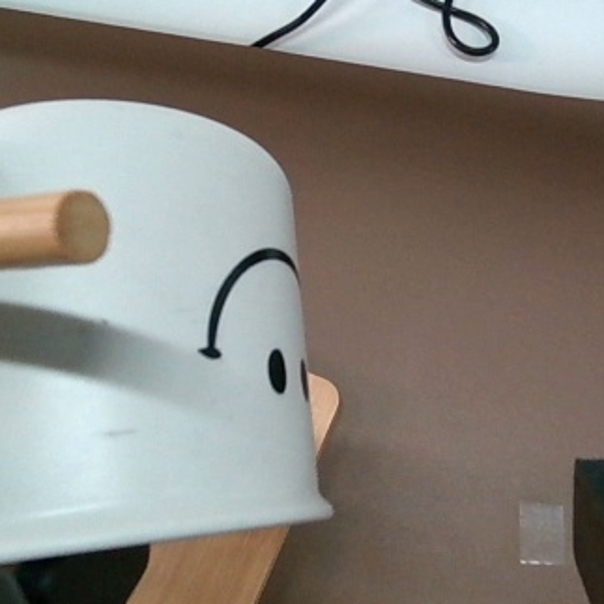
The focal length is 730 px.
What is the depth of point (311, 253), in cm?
45.2
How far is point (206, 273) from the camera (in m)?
0.138
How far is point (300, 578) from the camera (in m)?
0.369
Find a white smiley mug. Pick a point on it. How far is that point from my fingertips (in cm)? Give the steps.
Where the fingertips would meet: pixel (364, 480), depth ~ 16.4 cm
White smiley mug: pixel (115, 402), depth ~ 12.2 cm
Forward = object depth - fingertip depth = 12.2 - 16.4 = -4.2 cm
Right of the fingertips ~ -3.9 cm
Down from the fingertips ~ -2.9 cm
Total distance = sqrt(forward**2 + right**2 + down**2) = sqrt((-4.2)**2 + (-3.9)**2 + (-2.9)**2) = 6.4 cm
